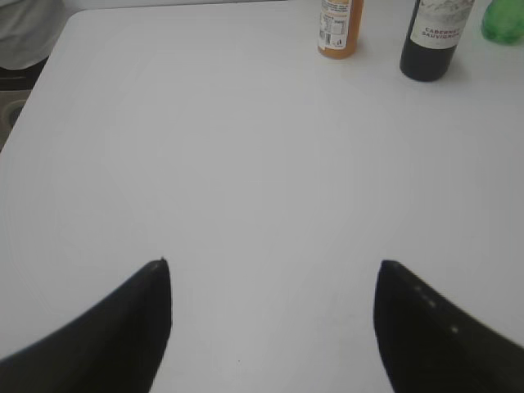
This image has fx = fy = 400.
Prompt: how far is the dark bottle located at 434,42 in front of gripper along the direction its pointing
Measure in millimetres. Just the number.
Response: 356

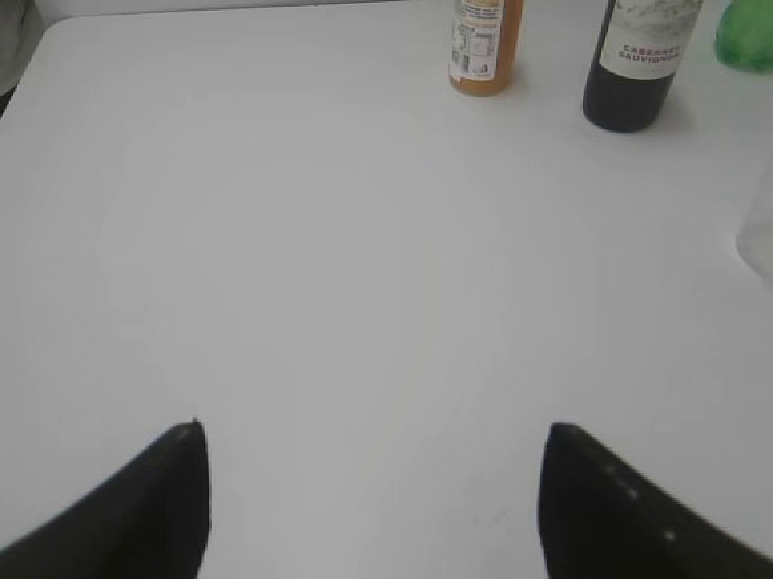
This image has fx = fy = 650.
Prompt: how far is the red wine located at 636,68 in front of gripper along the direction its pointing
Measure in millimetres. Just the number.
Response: 357

